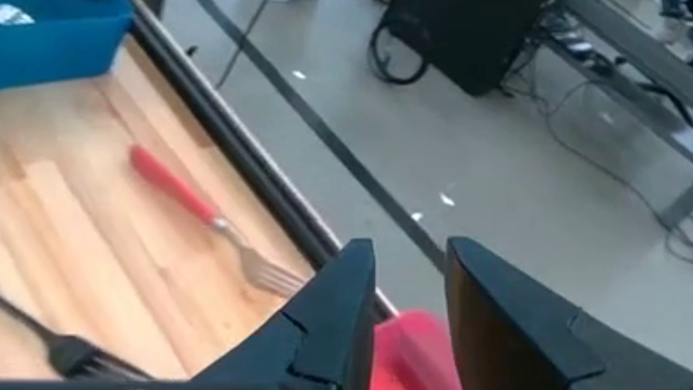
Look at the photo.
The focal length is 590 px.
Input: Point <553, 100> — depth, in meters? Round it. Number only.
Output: 2.8
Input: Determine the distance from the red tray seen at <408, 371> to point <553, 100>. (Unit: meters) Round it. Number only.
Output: 2.6
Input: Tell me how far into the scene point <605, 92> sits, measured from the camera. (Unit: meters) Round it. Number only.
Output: 2.8
